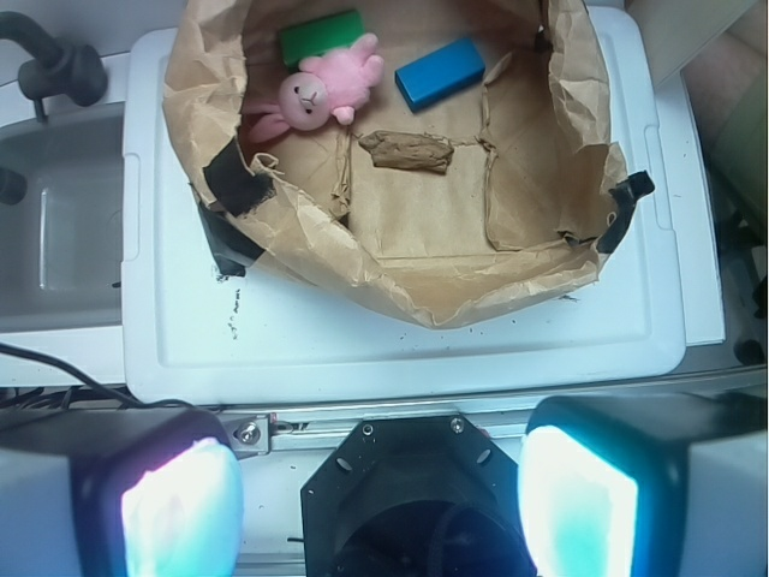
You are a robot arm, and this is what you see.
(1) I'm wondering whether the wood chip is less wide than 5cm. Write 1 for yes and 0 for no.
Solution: 1
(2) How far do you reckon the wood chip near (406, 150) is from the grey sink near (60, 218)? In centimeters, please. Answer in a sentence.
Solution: It comes to 29.1cm.
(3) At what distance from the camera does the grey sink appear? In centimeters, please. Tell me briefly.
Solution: Close to 31.7cm.
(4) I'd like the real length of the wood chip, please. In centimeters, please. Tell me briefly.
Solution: close to 6.7cm
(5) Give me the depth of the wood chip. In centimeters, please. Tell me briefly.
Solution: Roughly 28.6cm from the viewpoint.
